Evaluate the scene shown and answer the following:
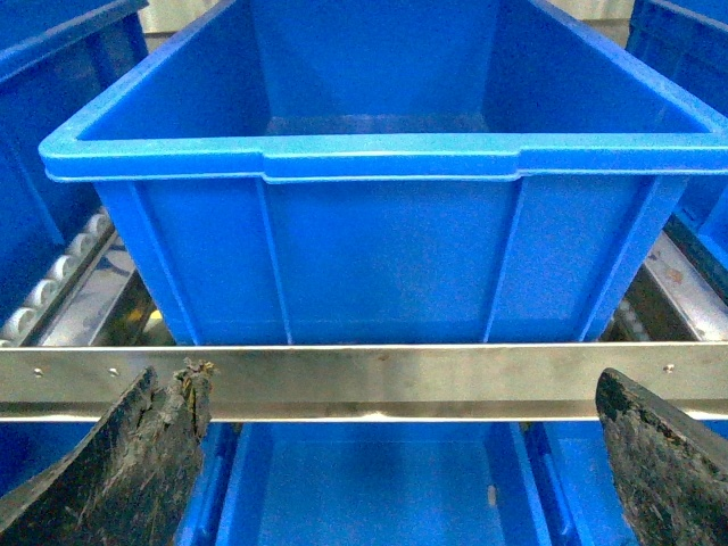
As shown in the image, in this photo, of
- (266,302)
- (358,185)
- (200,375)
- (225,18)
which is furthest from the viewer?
(225,18)

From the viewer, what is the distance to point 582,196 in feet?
0.786

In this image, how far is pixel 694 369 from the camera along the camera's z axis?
0.291m

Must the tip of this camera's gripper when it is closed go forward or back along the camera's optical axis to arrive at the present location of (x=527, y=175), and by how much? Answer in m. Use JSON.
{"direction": "forward", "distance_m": 0.124}

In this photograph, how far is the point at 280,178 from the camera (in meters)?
0.218

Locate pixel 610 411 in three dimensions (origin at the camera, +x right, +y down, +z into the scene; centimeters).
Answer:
(5.1, 2.8, 9.3)

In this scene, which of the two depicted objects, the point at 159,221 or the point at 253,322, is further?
the point at 253,322

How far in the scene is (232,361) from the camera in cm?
28.9

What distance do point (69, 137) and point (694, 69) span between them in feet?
2.057

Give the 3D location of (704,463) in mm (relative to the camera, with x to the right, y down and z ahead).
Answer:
(54, 29, 71)

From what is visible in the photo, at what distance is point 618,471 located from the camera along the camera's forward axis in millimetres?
91

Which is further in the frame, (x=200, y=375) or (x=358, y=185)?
(x=358, y=185)

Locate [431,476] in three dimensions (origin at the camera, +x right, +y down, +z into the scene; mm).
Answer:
(121, 357, 811)

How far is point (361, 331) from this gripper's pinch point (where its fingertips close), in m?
0.217

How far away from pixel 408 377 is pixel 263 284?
0.112 m

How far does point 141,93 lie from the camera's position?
294mm

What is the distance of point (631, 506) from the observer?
88 millimetres

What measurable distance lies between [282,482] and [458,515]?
12.11 inches

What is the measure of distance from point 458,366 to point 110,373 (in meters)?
0.230

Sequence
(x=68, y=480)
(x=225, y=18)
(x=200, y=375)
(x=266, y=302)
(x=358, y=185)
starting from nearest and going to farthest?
(x=68, y=480), (x=200, y=375), (x=358, y=185), (x=266, y=302), (x=225, y=18)

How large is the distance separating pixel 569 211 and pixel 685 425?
189mm

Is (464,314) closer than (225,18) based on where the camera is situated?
Yes

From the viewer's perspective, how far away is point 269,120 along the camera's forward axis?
64.7 centimetres

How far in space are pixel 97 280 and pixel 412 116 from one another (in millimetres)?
476

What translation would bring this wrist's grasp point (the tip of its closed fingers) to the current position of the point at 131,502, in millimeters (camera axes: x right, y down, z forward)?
(-46, 14, -27)

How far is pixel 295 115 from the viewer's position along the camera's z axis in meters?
0.666

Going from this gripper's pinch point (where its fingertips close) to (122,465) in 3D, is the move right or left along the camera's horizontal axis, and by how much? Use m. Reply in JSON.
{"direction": "left", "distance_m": 0.046}
